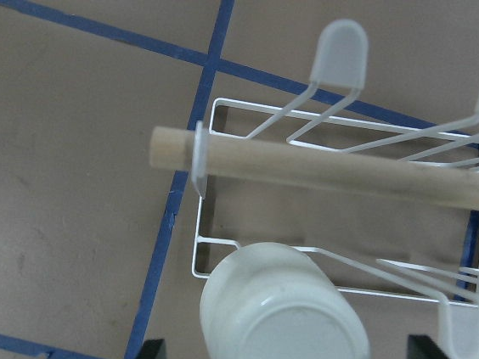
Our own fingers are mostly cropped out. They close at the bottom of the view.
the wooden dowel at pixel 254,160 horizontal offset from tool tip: Left: 12 mm
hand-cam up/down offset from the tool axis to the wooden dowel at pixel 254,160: Up: 75 mm
